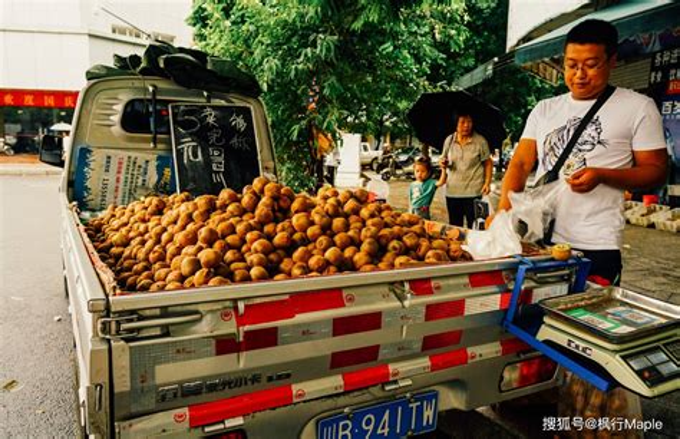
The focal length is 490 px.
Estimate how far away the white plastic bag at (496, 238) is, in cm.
254.1
